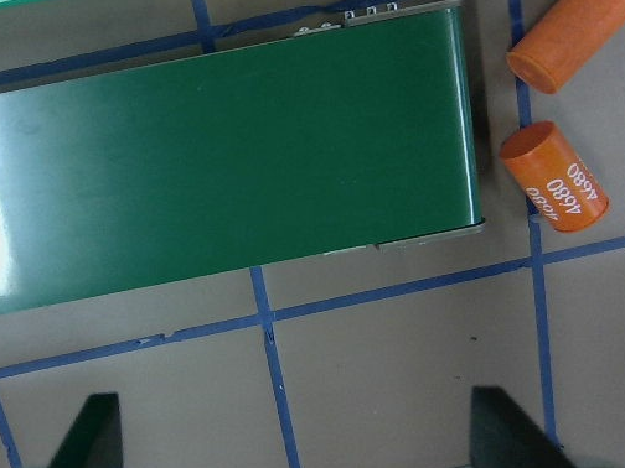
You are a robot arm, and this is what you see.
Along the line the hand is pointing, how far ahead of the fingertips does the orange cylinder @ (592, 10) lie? About 26.7 centimeters
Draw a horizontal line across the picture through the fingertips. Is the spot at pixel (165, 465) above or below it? Below
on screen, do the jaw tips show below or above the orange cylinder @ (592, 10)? Below
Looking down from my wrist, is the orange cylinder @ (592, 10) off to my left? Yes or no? No
